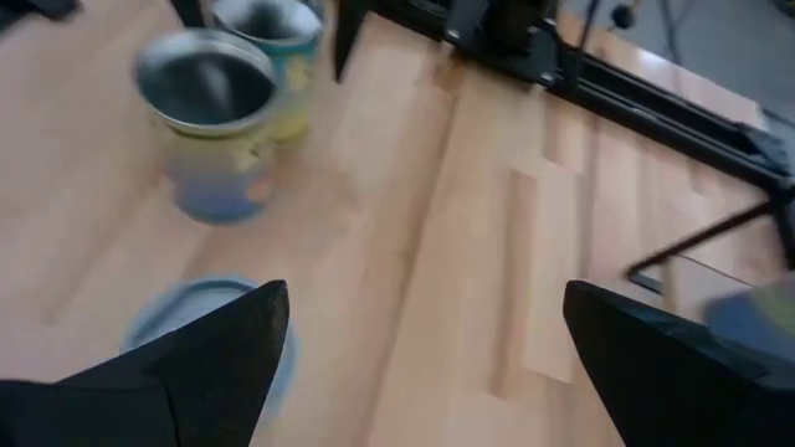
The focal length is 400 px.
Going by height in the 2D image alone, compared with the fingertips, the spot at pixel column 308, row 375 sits lower.
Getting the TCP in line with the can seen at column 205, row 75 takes 4.3 inches left and 2.2 inches up.
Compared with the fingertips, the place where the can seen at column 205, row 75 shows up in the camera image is higher.
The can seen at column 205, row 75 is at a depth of 8.1 inches.
